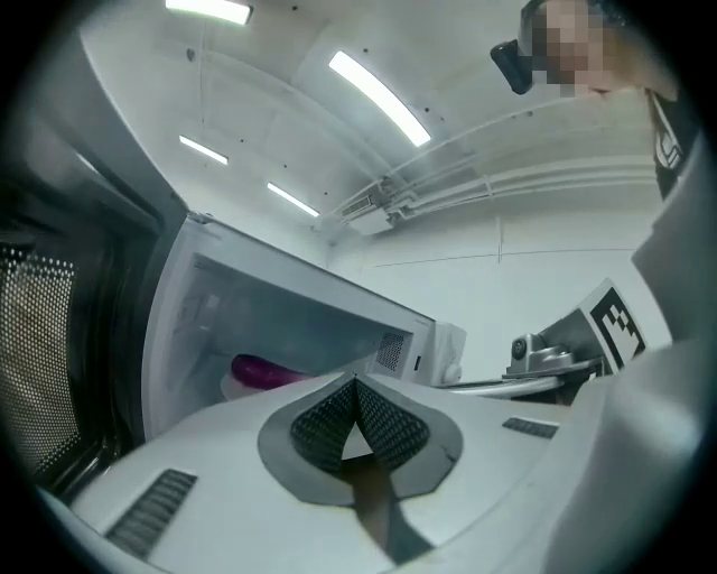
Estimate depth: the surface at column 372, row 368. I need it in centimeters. 27.7
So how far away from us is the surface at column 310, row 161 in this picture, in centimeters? 265.0
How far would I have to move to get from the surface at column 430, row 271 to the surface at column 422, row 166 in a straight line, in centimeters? 166.4
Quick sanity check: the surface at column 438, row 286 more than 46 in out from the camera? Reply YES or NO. YES
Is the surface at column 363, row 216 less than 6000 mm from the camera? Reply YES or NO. YES
